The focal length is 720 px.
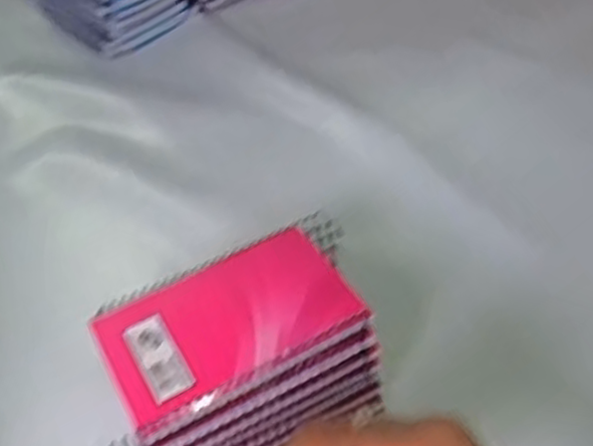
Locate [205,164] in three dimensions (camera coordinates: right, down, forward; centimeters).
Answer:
(-7.4, -4.8, 58.9)

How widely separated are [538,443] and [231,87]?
0.389 meters

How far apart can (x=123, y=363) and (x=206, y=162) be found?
0.255 metres

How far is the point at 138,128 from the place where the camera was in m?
0.627

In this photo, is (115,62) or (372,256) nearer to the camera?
(372,256)

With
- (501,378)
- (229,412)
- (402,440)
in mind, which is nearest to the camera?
(402,440)

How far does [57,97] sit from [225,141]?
0.589ft

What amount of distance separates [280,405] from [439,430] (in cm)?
17.1

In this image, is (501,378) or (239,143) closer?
(501,378)

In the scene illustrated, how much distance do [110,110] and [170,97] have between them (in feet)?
0.177

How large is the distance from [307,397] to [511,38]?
0.449 metres

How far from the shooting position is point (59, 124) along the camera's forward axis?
2.092 feet

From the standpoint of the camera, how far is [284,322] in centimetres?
37.4

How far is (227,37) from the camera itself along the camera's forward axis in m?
0.719

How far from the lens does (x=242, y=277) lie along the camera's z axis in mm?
396

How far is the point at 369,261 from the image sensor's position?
0.506 meters

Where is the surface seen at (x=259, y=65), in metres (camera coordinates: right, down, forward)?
(-0.034, -0.144, 0.664)

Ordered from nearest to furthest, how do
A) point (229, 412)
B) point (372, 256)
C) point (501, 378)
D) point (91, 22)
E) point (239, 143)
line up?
point (229, 412), point (501, 378), point (372, 256), point (239, 143), point (91, 22)

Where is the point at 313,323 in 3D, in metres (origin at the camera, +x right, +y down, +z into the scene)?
(0.009, 0.052, 0.371)

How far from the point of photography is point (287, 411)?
37.6 centimetres

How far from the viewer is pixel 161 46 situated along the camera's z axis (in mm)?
712

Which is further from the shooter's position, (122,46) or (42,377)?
(122,46)

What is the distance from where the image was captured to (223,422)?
13.90 inches
